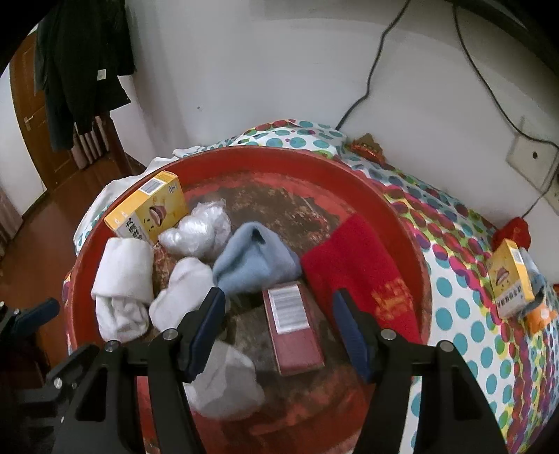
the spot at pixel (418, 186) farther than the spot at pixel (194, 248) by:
11 centimeters
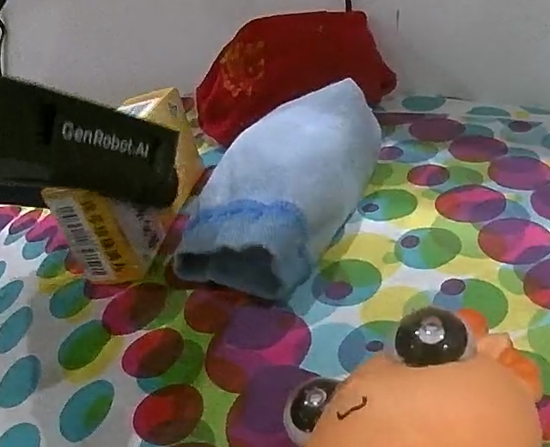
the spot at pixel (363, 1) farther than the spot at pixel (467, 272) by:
12 centimeters
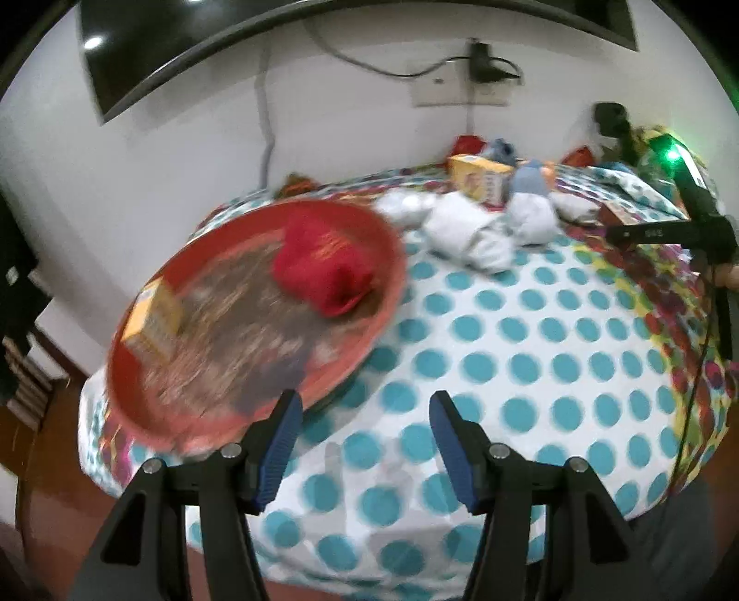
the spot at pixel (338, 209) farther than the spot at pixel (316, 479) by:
17 centimeters
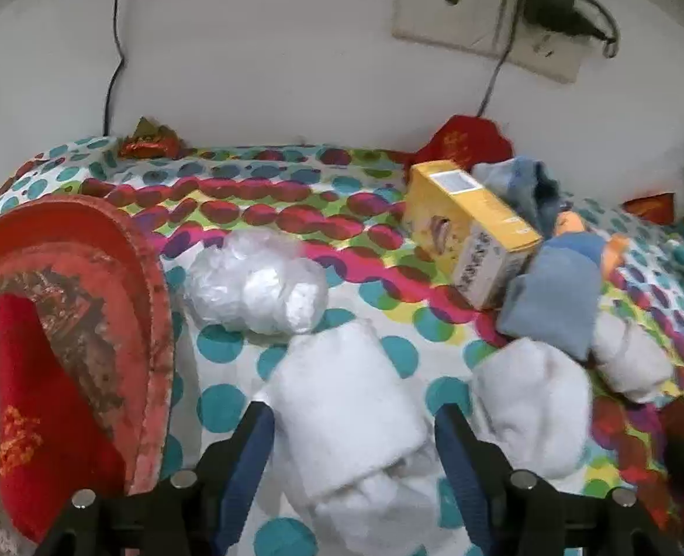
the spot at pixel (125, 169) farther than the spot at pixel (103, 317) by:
11 centimeters
